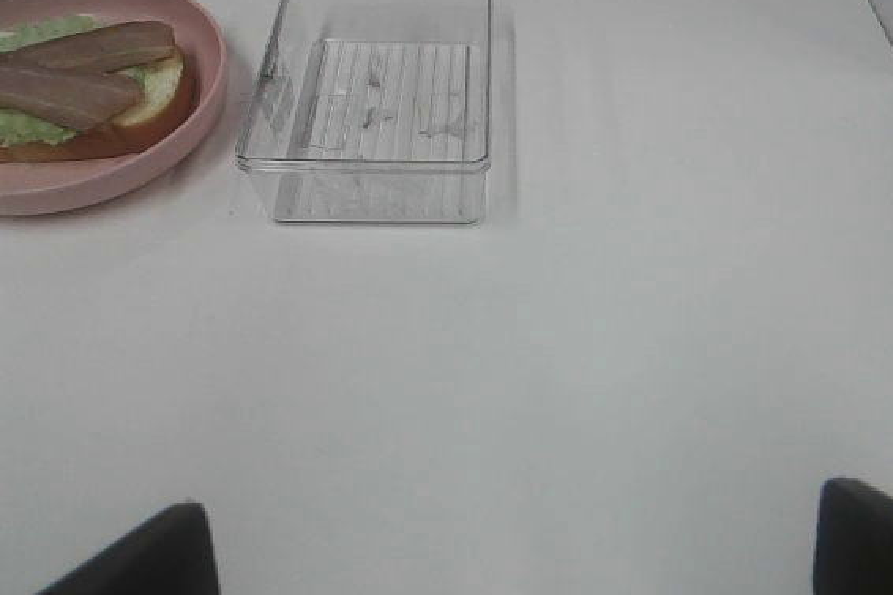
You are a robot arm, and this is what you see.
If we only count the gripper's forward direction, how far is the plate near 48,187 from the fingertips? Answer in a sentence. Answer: Projected onto the approach axis, the distance from the fingertips to the plate near 48,187 comes to 32.8 centimetres.
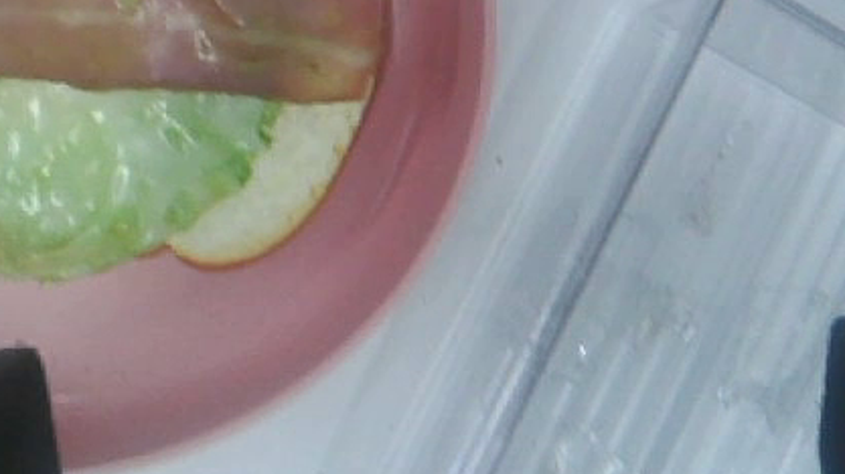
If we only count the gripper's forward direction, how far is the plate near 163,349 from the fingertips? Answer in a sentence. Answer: Projected onto the approach axis, the distance from the fingertips to the plate near 163,349 comes to 12.5 centimetres.
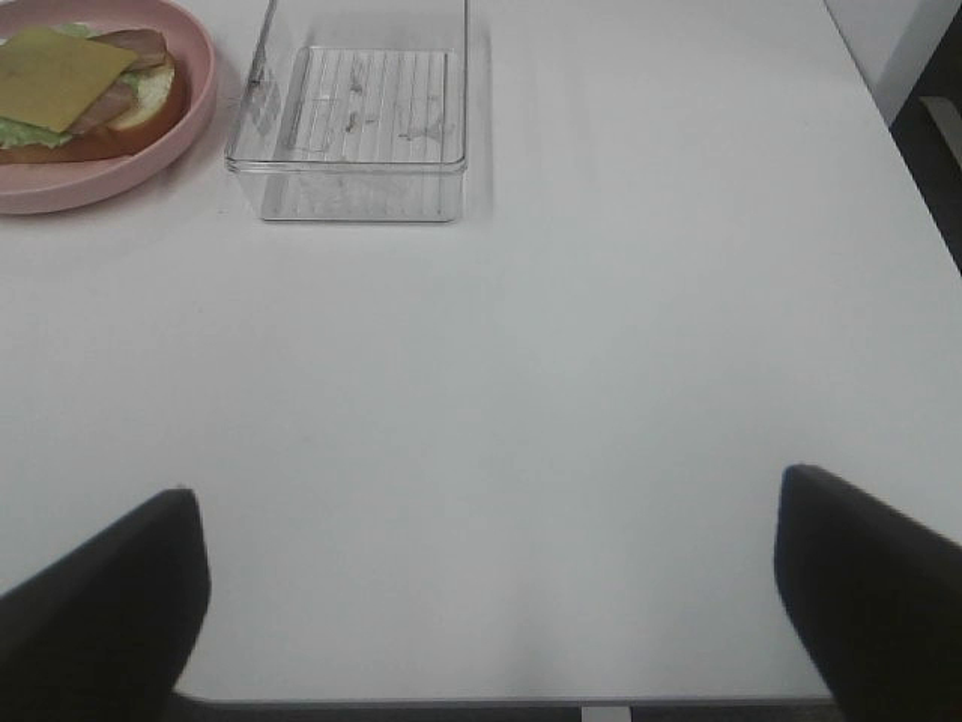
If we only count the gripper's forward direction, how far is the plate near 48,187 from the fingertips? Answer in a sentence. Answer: Projected onto the approach axis, the distance from the fingertips to the plate near 48,187 comes to 32.8 centimetres.
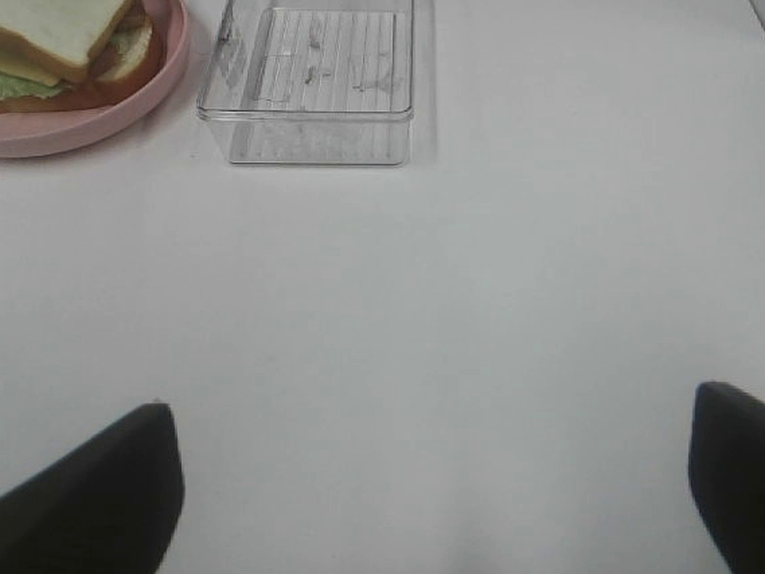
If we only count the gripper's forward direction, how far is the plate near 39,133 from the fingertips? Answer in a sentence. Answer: Projected onto the approach axis, the distance from the fingertips to the plate near 39,133 comes to 32.9 centimetres.
